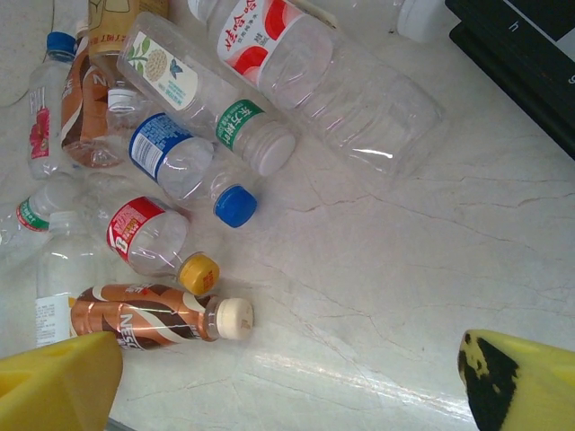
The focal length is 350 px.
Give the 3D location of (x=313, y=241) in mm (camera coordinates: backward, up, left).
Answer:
(-273, -19, -23)

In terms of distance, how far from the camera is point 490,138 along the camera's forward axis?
8.58 inches

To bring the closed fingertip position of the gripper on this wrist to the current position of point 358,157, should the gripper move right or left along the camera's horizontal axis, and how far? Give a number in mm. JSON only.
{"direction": "right", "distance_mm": 43}

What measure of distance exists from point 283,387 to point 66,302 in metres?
0.219

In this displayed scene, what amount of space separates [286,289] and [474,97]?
0.190 m

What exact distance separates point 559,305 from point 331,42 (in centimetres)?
20.3

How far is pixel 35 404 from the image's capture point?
0.064 metres

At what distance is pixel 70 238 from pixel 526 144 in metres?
0.402

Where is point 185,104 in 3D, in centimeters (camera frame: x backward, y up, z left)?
(-26.4, 8.4, 7.3)

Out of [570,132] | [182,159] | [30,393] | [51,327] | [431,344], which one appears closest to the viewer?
[30,393]

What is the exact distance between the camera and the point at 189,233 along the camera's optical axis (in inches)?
12.73

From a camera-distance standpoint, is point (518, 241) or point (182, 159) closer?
point (518, 241)

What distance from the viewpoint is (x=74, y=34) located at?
1.429 feet

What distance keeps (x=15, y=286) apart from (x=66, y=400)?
1.730 feet

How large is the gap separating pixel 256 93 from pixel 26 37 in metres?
0.385

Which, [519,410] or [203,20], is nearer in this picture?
[519,410]

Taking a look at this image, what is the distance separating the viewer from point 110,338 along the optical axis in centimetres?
8.9

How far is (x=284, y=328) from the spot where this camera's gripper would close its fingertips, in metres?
0.198

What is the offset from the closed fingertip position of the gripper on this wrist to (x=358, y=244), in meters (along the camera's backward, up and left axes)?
(-0.163, 0.015, -0.053)

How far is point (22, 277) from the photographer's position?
0.476 m

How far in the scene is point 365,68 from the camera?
0.683 ft

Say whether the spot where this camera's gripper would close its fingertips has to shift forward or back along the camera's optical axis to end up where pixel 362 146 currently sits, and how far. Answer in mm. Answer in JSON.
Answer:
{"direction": "forward", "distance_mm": 112}

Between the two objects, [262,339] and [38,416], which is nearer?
[38,416]

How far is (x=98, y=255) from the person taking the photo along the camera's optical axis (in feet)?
1.263

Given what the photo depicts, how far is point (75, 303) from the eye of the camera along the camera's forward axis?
316 mm

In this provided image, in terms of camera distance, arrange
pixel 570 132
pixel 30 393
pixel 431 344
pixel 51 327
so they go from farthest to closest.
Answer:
pixel 51 327 → pixel 431 344 → pixel 570 132 → pixel 30 393

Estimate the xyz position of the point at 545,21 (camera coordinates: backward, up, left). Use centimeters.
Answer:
(-17.3, 9.6, -12.9)
